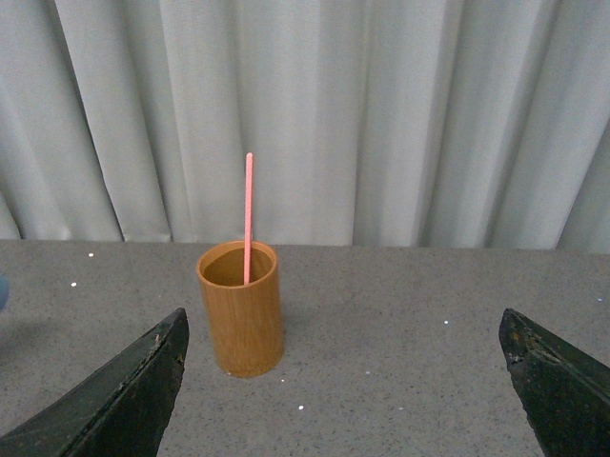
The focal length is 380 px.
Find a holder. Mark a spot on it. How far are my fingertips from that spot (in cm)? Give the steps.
Where the fingertips would meet: pixel (334, 318), depth ≈ 10.0 cm
Holder: pixel (243, 315), depth ≈ 36.9 cm
Forward = object depth - fingertip depth = 36.9 - 10.0 = 26.9 cm
Right of the fingertips ≈ -6.8 cm
Down from the fingertips ≈ 5.8 cm
Straight-line distance = √(forward² + right² + down²) = √(26.9² + (-6.8)² + 5.8²) = 28.3 cm
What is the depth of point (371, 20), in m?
0.512
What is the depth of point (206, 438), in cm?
36.1
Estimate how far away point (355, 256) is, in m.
0.623
